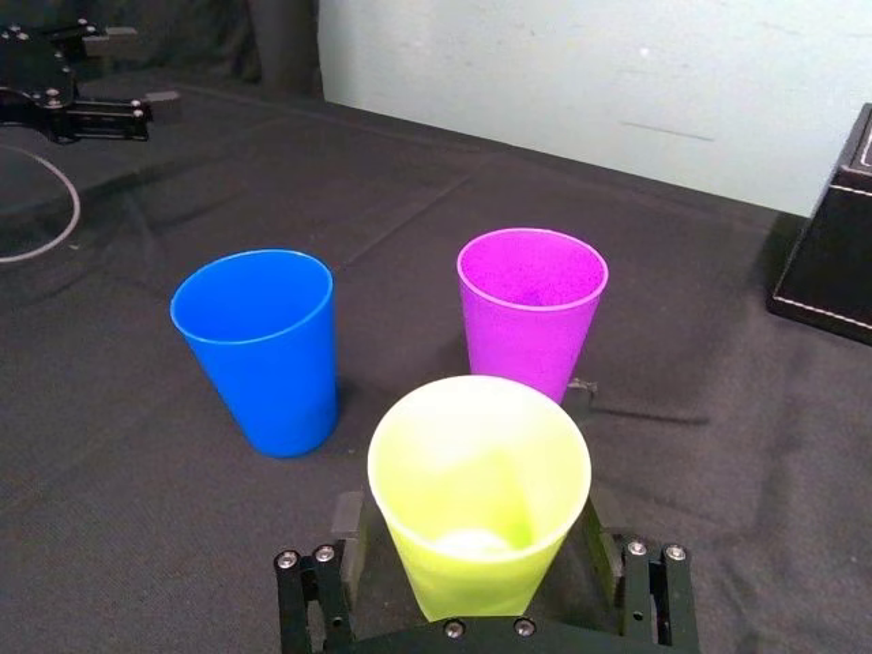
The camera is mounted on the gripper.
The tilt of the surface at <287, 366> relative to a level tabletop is 84 deg.
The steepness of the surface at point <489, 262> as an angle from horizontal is 82 deg.
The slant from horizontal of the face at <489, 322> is 83 deg.
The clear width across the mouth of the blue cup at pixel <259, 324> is 5.7 cm.
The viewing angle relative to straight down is 50 deg.
